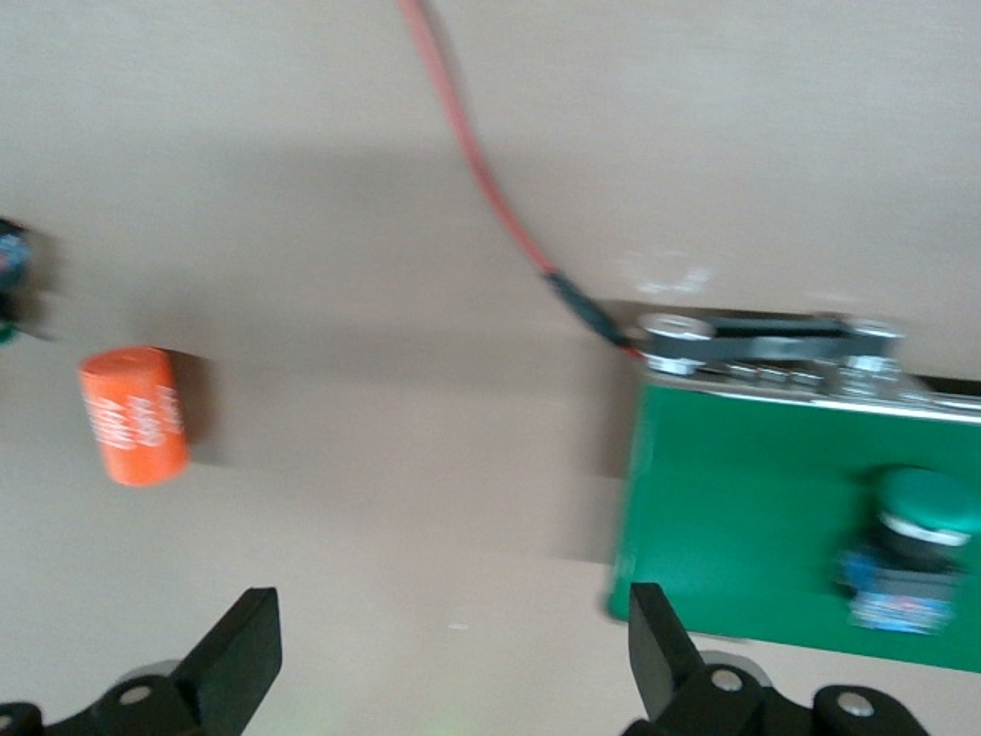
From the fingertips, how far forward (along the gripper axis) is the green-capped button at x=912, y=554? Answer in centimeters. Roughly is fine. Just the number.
11

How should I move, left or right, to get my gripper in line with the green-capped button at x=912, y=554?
right

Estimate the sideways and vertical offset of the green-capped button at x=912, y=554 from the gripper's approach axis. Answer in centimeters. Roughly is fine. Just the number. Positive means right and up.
(21, -3)

